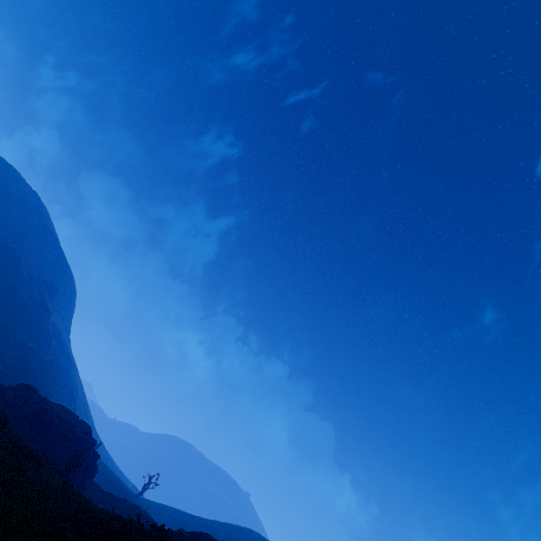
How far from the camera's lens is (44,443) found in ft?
128

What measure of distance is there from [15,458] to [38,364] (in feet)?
240

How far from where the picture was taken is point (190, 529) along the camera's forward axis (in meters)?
81.3

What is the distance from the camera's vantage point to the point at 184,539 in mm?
25619

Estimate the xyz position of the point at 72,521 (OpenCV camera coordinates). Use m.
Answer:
(-6.68, 8.36, 12.57)

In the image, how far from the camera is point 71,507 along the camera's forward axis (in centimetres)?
1410

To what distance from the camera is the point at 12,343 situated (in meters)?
70.9

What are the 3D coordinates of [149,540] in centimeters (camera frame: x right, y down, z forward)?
(-369, 804, 1146)

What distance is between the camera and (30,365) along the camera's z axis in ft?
238

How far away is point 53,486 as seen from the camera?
51.0ft

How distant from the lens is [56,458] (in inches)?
1569

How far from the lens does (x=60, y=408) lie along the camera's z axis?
149 ft

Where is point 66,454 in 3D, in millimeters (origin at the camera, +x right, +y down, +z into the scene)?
(-22836, 20284, 41312)
